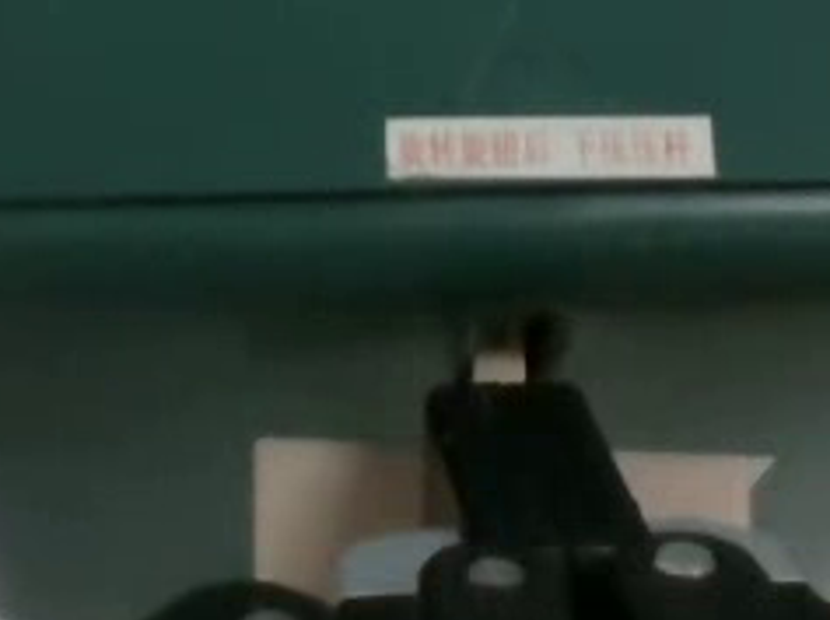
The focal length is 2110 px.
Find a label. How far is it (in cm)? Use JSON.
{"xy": [548, 145], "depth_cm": 19.6}
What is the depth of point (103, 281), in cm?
19.6
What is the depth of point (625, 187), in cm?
19.4
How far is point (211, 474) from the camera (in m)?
0.247
